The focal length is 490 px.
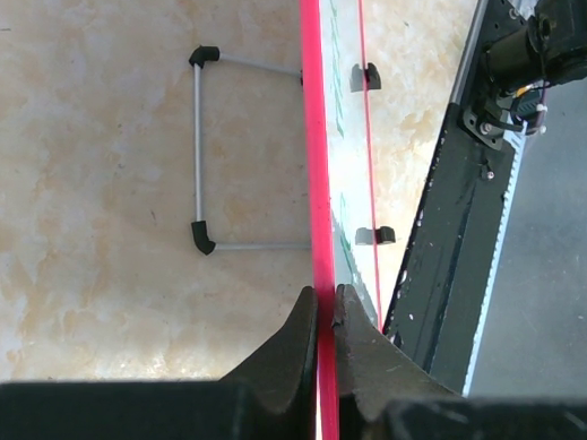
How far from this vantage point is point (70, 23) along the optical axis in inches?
13.34

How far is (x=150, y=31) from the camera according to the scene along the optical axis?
366mm

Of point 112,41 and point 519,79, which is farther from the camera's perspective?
point 519,79

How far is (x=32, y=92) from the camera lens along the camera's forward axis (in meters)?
0.322

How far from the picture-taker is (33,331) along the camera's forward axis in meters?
0.307

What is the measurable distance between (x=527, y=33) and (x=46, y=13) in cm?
44.2

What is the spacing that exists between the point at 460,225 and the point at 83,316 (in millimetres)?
375

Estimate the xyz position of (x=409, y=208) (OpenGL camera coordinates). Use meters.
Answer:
(0.117, 0.011, -0.484)

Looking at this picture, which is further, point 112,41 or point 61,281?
point 112,41

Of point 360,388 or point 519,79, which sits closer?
point 360,388

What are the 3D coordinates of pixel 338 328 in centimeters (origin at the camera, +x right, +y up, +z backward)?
(1.0, -2.4, -10.6)

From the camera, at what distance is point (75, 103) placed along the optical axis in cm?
33.5

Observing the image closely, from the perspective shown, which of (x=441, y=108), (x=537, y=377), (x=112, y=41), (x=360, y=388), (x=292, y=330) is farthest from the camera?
(x=537, y=377)

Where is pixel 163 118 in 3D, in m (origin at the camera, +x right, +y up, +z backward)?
(-0.093, 0.073, -0.364)

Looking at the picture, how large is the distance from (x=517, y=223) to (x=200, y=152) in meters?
0.396

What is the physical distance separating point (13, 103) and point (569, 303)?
637 millimetres

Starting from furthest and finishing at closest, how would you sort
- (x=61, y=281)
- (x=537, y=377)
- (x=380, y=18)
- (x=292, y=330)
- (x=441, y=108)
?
1. (x=537, y=377)
2. (x=441, y=108)
3. (x=380, y=18)
4. (x=61, y=281)
5. (x=292, y=330)

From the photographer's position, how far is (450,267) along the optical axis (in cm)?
50.1

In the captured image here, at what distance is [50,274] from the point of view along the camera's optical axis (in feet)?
1.035

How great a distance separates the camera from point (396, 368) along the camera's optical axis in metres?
0.082

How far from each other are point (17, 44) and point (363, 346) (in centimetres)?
32.4

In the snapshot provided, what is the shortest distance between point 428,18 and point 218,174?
31.4 centimetres

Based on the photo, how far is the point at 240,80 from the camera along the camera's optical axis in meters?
0.399
